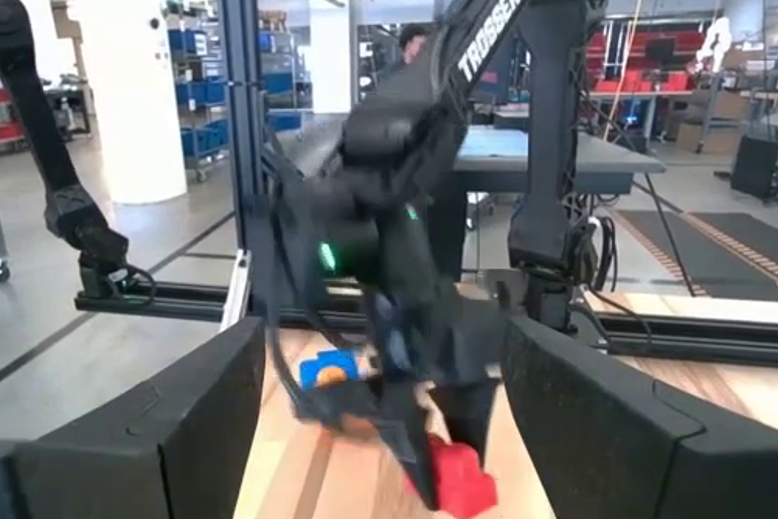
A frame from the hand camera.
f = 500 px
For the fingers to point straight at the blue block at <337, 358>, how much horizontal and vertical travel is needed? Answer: left: 1.0 cm, then down: 23.6 cm
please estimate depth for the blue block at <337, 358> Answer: 53.3 cm
